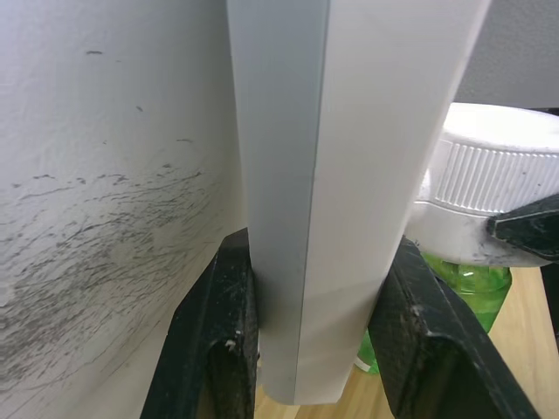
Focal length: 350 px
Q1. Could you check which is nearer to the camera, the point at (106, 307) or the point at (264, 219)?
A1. the point at (264, 219)

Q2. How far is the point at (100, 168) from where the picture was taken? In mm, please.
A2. 75 millimetres

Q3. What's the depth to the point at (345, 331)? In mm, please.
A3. 78 millimetres

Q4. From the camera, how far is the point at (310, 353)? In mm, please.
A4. 84 millimetres

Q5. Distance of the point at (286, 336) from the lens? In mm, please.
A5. 80 millimetres

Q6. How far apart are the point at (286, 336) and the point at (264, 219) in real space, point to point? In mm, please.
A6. 34 millimetres

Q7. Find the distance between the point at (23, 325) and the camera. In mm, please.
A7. 76 millimetres

